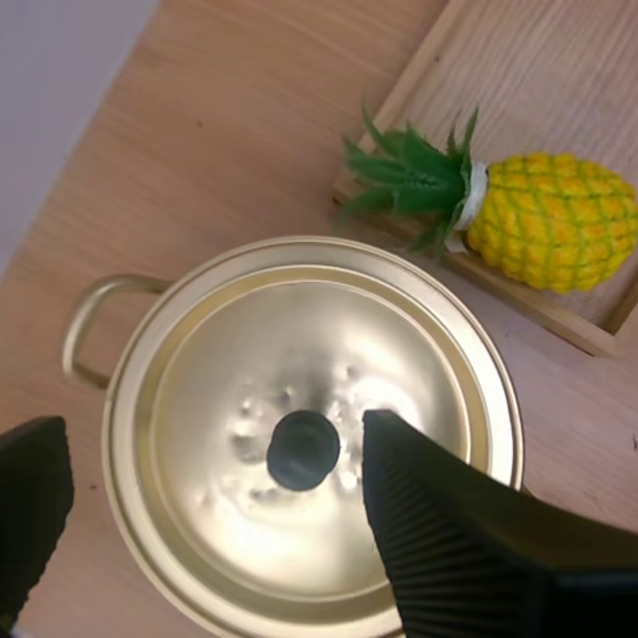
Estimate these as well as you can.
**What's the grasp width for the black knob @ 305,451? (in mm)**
About 25 mm, judging by the image.

